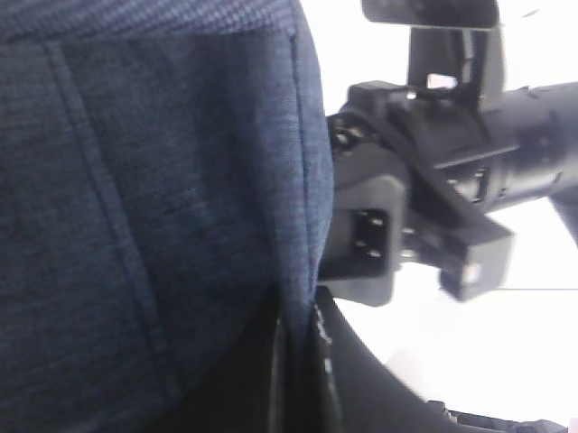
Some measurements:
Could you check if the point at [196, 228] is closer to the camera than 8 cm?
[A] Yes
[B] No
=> B
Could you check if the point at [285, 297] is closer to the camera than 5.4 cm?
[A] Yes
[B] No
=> B
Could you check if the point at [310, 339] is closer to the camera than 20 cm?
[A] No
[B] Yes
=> B
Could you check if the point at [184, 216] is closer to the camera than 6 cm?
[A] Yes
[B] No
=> B
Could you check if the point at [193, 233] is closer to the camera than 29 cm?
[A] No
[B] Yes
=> B
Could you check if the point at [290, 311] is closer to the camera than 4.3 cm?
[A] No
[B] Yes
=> A
